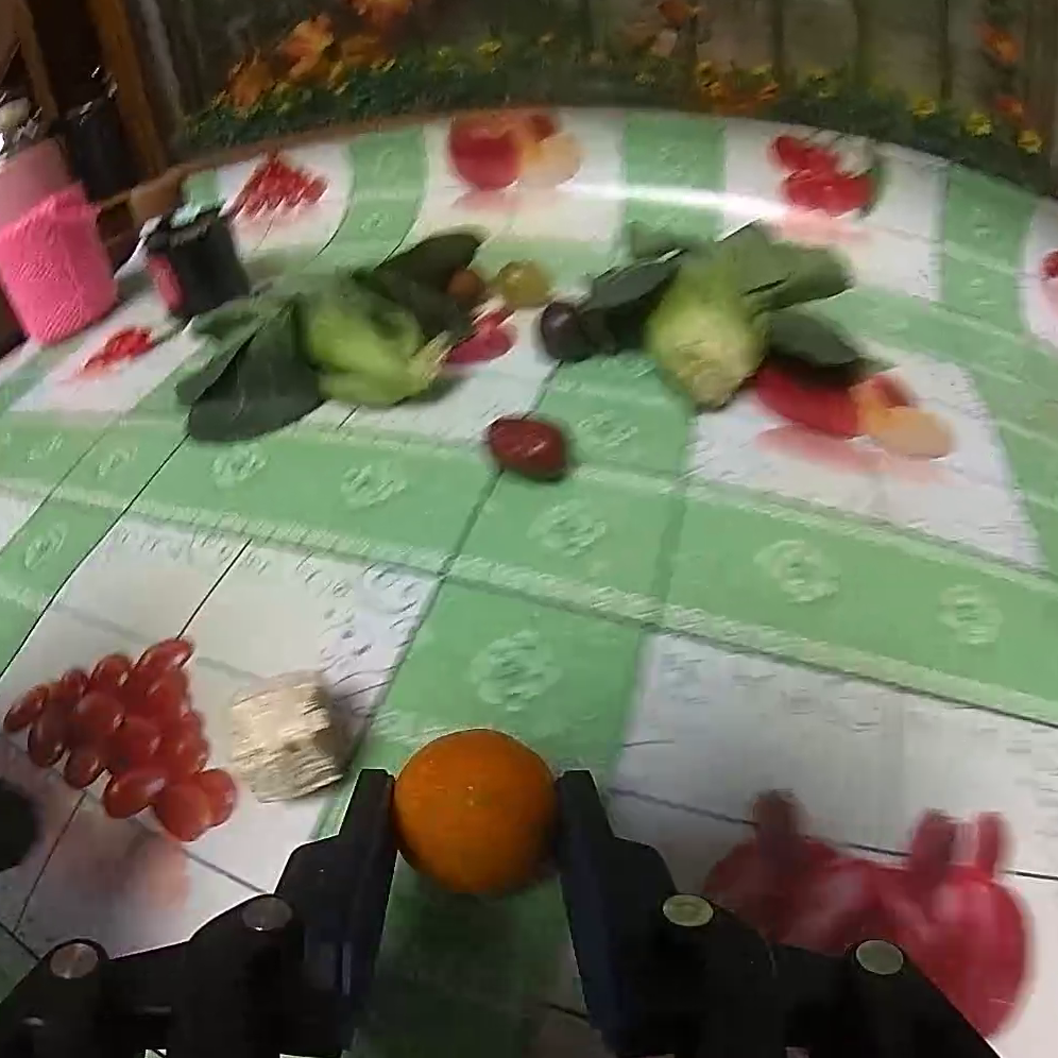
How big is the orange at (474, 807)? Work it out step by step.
Real size: about 2.9 cm
Edges: (474, 730), (474, 893)
Size in the image = 893 - 730 = 163 px
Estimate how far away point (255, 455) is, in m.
0.233
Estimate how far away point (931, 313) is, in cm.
26.6
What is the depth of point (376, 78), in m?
0.858
